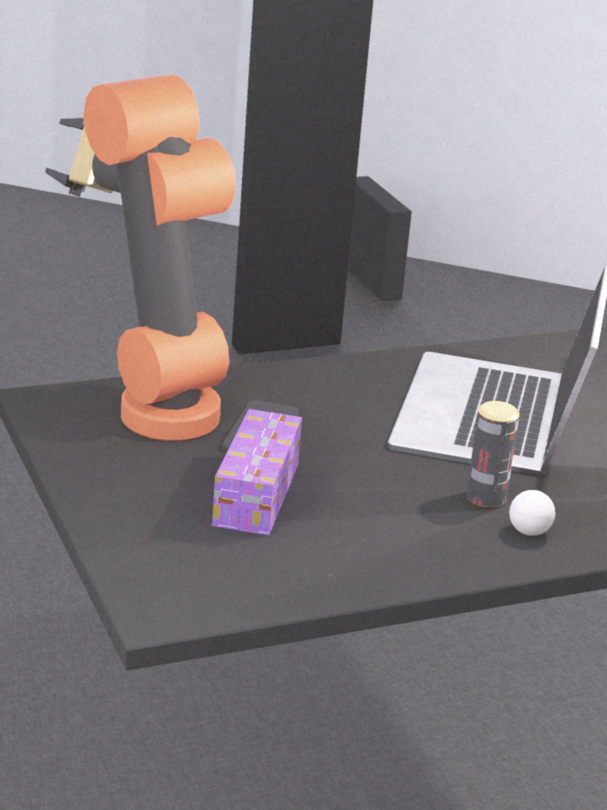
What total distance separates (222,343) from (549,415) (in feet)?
1.62

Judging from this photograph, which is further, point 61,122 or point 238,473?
point 61,122

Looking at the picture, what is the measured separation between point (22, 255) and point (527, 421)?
2.61 m

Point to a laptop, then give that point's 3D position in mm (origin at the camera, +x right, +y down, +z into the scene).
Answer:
[473, 383], at (253, -32, 2446)

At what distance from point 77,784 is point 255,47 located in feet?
6.18

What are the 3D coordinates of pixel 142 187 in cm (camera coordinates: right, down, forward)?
(-21.2, -28.5, 215.7)

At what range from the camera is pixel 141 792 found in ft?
8.72

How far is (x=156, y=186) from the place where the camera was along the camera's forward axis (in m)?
2.15

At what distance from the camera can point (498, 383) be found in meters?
2.45

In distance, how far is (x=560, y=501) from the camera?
2.17m

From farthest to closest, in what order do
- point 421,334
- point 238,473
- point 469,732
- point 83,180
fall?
1. point 421,334
2. point 469,732
3. point 83,180
4. point 238,473

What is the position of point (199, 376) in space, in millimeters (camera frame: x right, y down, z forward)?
(-141, -39, 2227)

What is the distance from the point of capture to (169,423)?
2221 mm

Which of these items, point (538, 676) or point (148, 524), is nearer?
point (148, 524)

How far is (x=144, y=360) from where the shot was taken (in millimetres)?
2204

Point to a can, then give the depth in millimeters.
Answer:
[492, 454], 2099 millimeters

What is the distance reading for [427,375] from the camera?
2.46 metres

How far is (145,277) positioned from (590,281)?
9.063 feet

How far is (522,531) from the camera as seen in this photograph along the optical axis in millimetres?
2070
